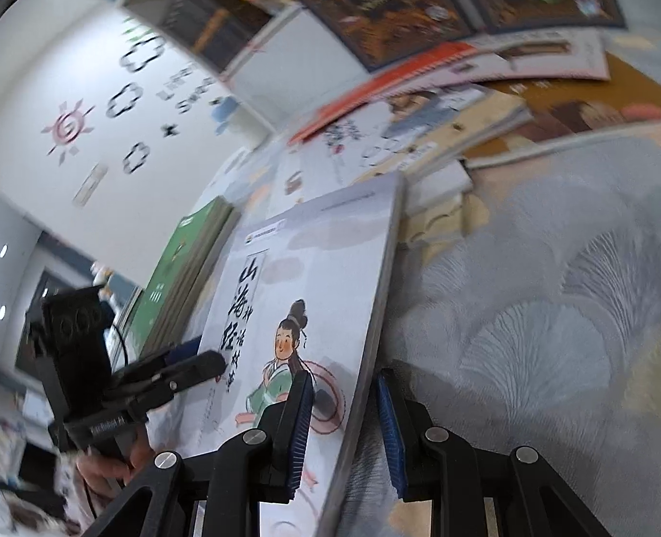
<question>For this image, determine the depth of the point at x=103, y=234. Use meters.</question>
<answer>1.255 meters.</answer>
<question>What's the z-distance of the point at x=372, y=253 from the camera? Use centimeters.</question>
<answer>14.1 centimeters.</answer>
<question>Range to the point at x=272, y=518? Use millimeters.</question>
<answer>100 millimeters.</answer>
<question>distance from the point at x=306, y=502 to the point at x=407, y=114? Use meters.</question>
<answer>0.251 meters.</answer>
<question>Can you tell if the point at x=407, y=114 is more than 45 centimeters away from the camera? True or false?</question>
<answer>False.</answer>
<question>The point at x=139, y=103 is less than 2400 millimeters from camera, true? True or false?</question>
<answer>True.</answer>
